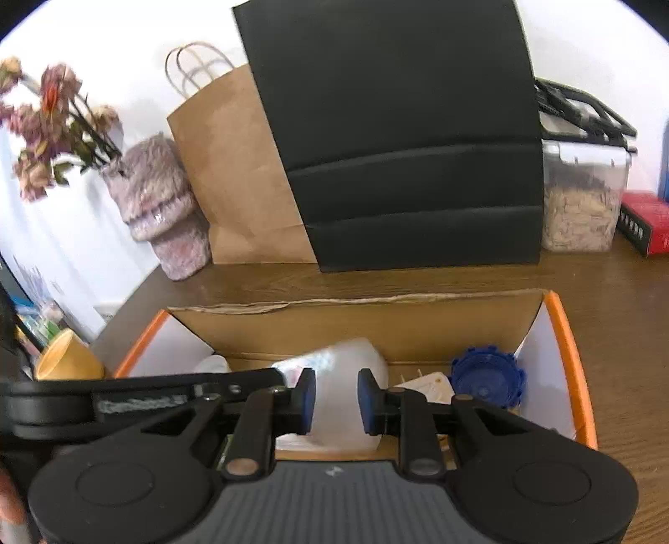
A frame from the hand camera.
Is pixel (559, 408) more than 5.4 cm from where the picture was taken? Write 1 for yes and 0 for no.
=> 1
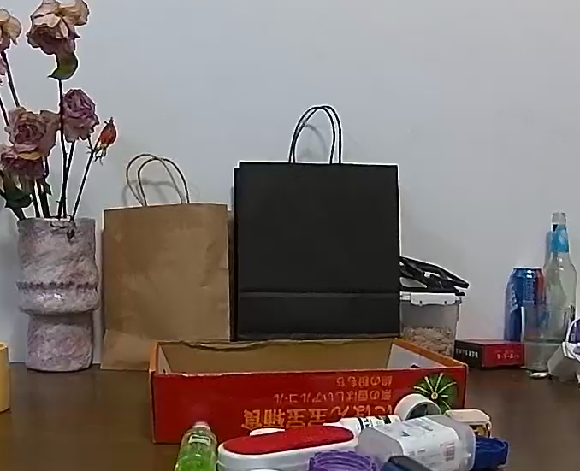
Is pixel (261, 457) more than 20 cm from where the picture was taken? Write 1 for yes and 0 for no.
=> 1
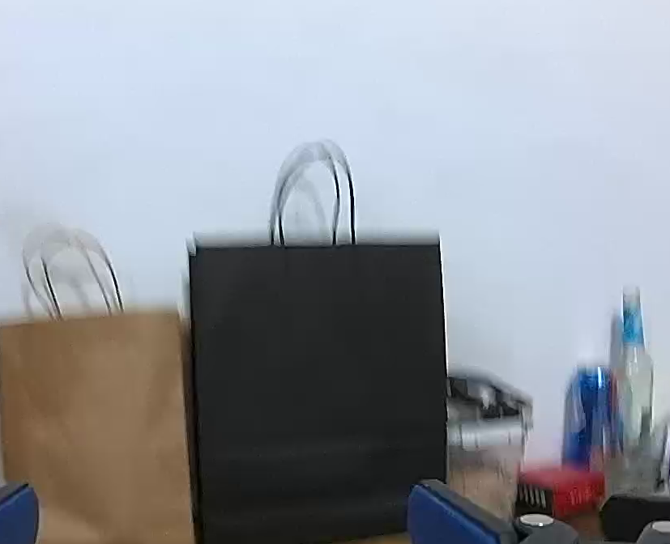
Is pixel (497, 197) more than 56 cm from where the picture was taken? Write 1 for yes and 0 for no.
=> 1
